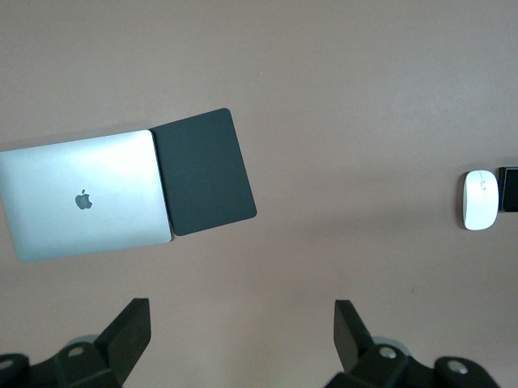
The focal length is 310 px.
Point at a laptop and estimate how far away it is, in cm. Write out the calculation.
Location: (79, 197)
Edge pixels: (74, 141), (91, 252)
Span in the image = sqrt((91 - 74)^2 + (252 - 141)^2) = 112 px
True span ≈ 21.0 cm
Distance = focal length * true span / span in the image = 310 * 21.0 / 112 = 58.1 cm
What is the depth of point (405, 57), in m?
0.555
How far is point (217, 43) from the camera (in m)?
0.552
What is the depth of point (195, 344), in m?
0.628
